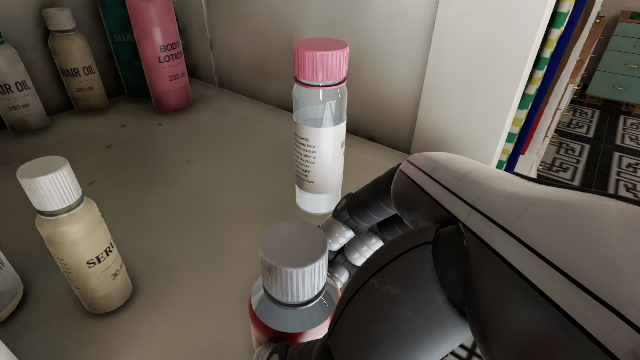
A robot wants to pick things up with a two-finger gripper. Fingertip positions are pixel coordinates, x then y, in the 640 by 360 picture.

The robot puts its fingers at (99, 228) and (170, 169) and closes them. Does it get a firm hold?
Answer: No

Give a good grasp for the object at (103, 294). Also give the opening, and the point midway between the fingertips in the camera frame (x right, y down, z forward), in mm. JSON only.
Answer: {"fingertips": [[12, 237], [117, 197]], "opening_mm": 49, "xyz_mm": [-134, 19, 186]}

